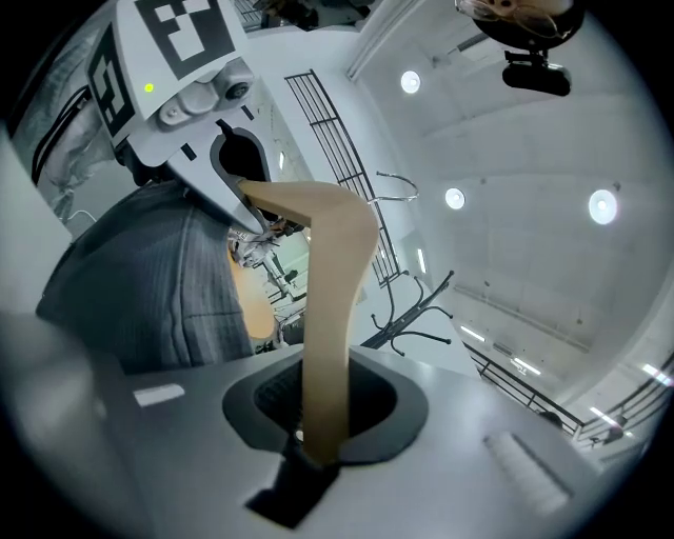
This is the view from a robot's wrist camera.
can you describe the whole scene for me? it's a fisheye view inside a bright room with a high white ceiling and round lights. a bent beige piece sticks up in the middle, with dark striped fabric on the left and a white device with black and white square markers above it. further back there's a dark stand with curved hooks and some black railings.
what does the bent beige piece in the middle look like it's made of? wood, by the look of it
Is the point at column 413, row 148 set back farther from the camera than the coat rack at pixel column 416, row 312? Yep.
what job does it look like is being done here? probably handling clothes and a hanger
